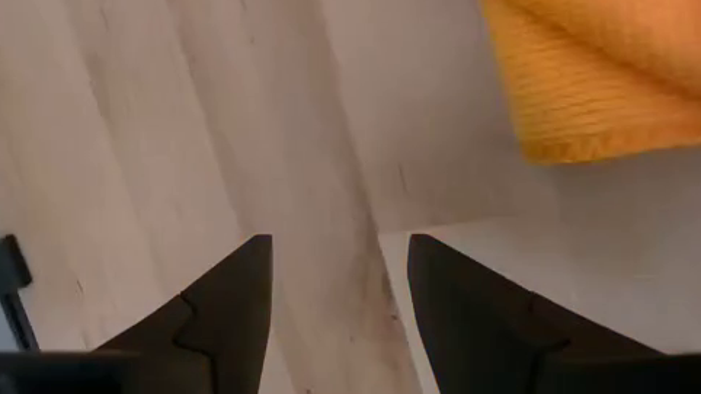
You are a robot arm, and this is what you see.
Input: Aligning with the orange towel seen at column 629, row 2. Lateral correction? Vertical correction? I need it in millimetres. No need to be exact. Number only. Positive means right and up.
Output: 50, 54
